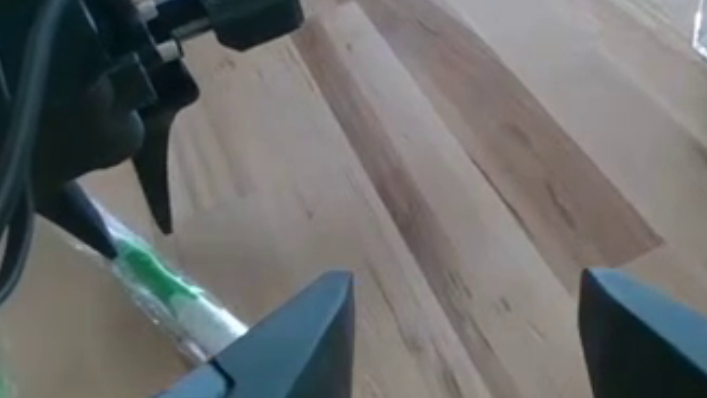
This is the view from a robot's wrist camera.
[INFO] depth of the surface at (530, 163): 30.0 cm
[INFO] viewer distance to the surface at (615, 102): 31.1 cm
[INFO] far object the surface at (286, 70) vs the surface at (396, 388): the surface at (286, 70)
